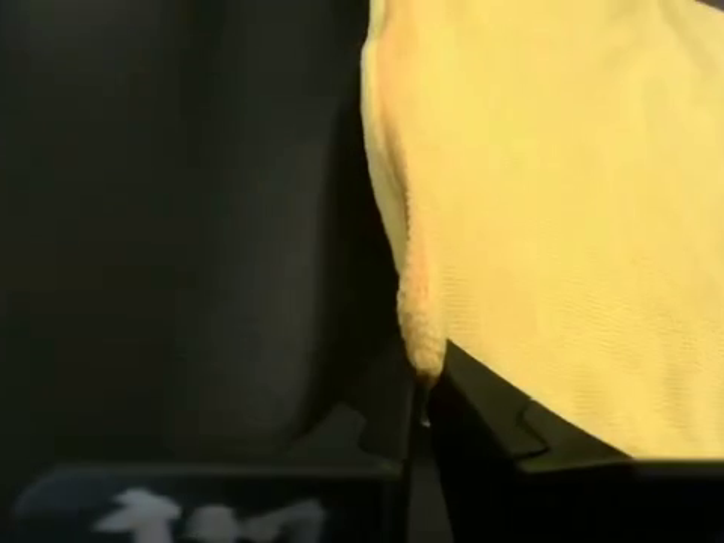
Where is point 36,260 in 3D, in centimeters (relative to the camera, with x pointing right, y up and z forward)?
(-8.7, 0.3, 13.3)

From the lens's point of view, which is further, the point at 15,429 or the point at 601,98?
the point at 601,98

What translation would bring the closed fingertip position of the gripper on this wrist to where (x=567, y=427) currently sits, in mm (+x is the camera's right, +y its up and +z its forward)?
(15, -2, -44)

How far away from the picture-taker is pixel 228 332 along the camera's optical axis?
13.8 cm

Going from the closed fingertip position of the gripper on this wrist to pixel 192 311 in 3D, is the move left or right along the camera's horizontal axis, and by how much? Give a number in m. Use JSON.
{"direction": "left", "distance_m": 0.060}

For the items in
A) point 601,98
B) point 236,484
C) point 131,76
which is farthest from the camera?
point 601,98

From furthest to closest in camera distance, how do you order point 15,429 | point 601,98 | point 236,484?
point 601,98
point 15,429
point 236,484

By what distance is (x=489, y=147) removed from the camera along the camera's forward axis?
0.198m

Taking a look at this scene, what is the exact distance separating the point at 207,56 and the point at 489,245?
123mm

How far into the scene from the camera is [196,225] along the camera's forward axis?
0.149 meters

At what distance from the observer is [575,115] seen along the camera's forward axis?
22.0 cm

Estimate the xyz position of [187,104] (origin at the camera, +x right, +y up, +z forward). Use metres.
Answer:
(-0.059, 0.057, 0.168)

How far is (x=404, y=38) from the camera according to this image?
210 millimetres

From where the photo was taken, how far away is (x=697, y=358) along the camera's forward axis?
0.178 meters

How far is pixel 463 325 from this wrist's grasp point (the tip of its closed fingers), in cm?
5.2

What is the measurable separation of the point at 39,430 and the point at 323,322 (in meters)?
0.075

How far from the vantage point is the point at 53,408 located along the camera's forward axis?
0.389 ft

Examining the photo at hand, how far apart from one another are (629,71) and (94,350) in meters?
0.266

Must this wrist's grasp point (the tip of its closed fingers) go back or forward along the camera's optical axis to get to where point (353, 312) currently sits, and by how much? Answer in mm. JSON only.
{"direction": "forward", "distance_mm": 41}

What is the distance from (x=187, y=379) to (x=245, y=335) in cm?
1.9

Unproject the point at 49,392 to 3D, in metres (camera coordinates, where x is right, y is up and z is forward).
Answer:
(-0.076, -0.030, 0.120)

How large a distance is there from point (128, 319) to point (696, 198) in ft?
0.771

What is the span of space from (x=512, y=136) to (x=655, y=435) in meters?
0.124

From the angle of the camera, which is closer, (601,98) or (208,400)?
(208,400)

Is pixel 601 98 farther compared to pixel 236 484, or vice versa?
pixel 601 98

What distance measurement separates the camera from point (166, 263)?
5.58 inches

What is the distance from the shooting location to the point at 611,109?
229 mm
